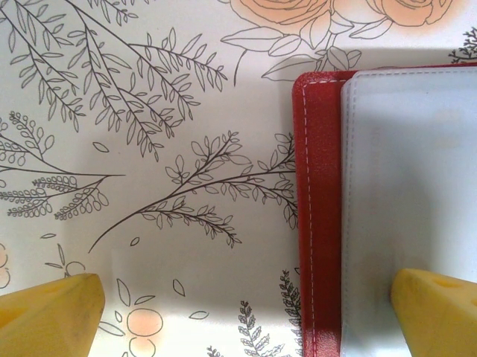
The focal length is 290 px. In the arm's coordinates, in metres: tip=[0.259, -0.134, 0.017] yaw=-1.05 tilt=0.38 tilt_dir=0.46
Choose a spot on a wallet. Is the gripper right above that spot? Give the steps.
Wallet: at (337, 137)
Going straight down, the gripper lands at: (246, 276)
Offset right in the picture ≈ 0.028 m
Offset up in the picture ≈ 0.046 m
Picture right, in the arm's axes = (cos(yaw), sin(yaw)) = (cos(-1.05), sin(-1.05)) = (0.498, -0.867)
Picture up, in the arm's axes = (-sin(yaw), cos(yaw)) = (0.867, 0.498)
Move = offset right · picture right + offset up · picture up = 0.028 · (0.498, -0.867) + 0.046 · (0.867, 0.498) = (0.054, -0.001) m
Goal = tip + move = (0.259, -0.134) + (0.054, -0.001) = (0.313, -0.135) m
Length of the move = √(0.054² + (-0.001)²) = 0.054 m
Lined up (within 0.02 m)? 0.054 ≥ 0.02, so no
